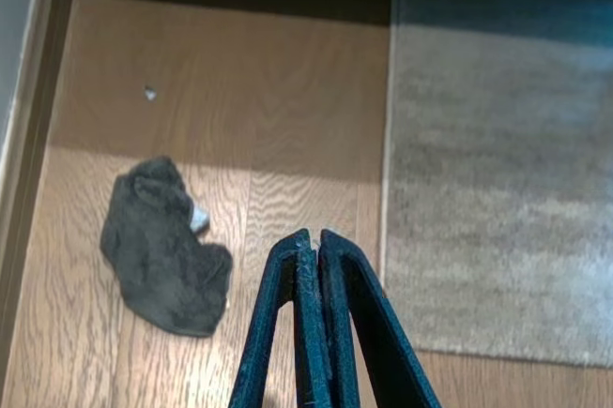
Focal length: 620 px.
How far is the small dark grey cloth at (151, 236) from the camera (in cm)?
66.2
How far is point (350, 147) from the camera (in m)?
0.728
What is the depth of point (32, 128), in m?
0.672
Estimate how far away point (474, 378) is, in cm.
68.7
